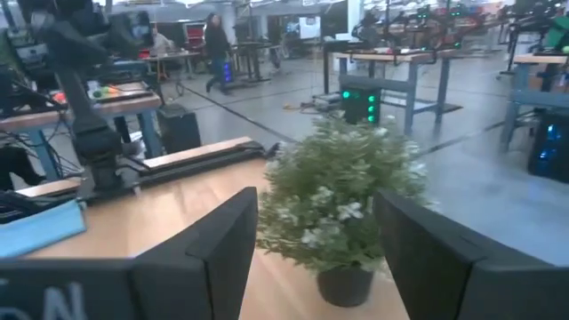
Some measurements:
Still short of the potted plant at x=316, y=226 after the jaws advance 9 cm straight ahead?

yep

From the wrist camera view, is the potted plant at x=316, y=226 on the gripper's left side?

nope

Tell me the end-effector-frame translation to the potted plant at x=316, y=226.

right: 2.0 cm; down: 9.3 cm; forward: 12.4 cm

